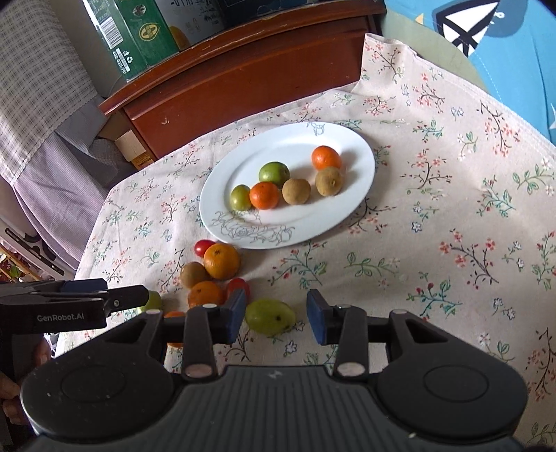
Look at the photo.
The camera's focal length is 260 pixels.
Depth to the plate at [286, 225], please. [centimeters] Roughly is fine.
24 cm
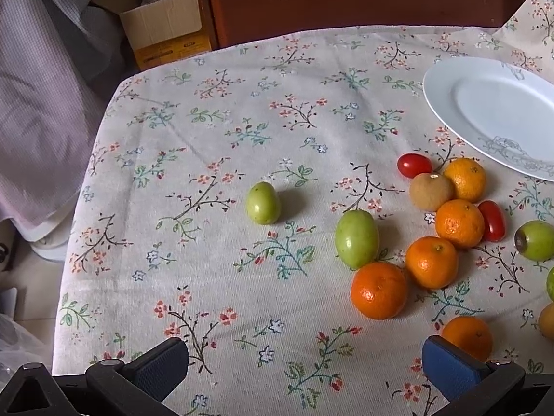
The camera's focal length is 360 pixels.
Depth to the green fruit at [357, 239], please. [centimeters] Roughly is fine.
21 cm
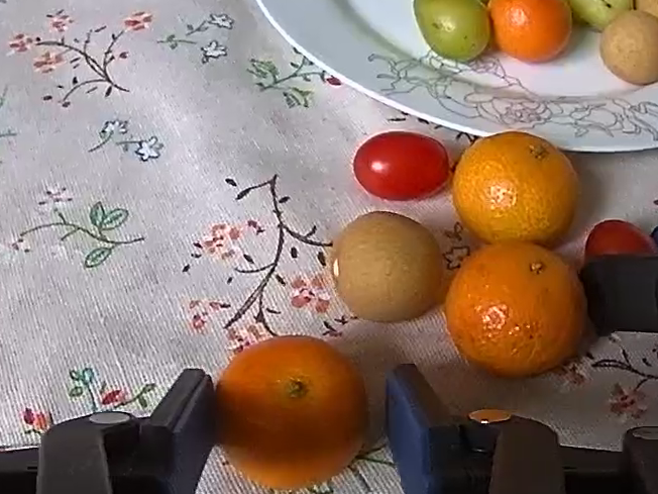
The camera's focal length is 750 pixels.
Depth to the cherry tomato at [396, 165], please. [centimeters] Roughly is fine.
21 cm
